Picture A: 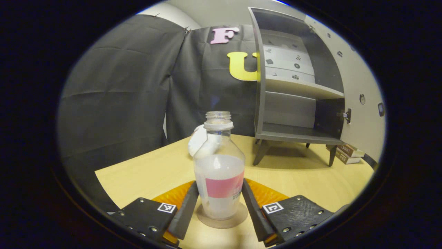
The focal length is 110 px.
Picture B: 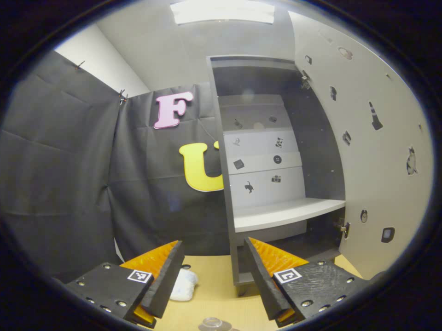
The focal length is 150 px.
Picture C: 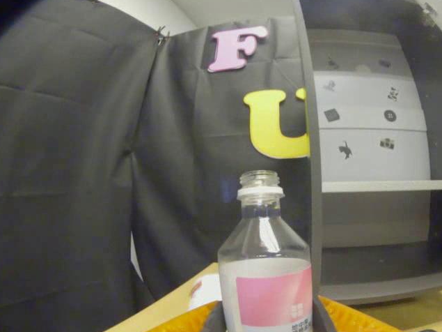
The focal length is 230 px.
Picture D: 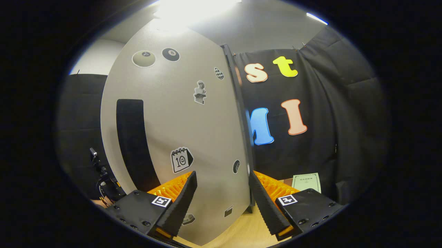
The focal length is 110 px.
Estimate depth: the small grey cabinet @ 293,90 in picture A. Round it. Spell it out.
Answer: thirty-nine centimetres
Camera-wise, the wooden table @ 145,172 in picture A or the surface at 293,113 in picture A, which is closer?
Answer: the wooden table @ 145,172 in picture A
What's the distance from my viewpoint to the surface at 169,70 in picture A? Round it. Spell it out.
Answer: eighty-three centimetres
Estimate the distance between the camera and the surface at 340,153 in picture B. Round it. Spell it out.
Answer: thirty-six centimetres
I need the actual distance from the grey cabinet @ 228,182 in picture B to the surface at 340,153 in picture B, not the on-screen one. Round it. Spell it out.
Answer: thirty-eight centimetres
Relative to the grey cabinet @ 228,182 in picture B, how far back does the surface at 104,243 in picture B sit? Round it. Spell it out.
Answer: twenty-two centimetres
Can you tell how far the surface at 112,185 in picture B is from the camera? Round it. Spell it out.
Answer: seventy-nine centimetres
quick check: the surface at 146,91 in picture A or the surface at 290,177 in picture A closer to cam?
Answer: the surface at 290,177 in picture A
